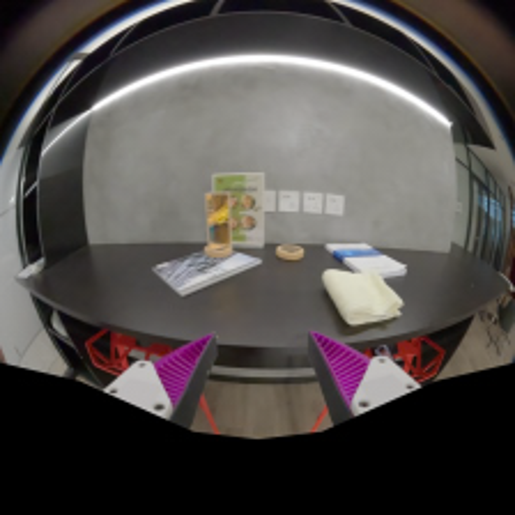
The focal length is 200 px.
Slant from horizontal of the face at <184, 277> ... 2 degrees
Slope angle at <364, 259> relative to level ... 1 degree
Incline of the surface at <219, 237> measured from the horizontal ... 90 degrees
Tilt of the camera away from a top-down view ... 69 degrees
